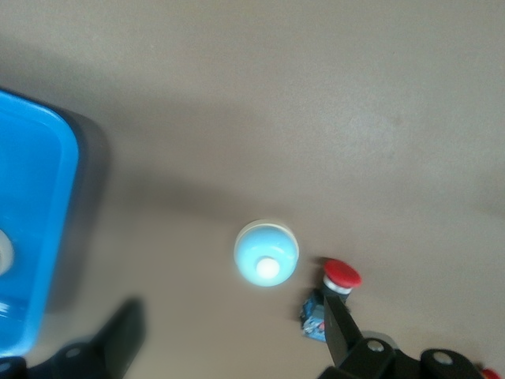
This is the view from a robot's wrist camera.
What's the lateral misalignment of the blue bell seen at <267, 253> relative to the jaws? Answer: About 2.4 centimeters to the right, I think.
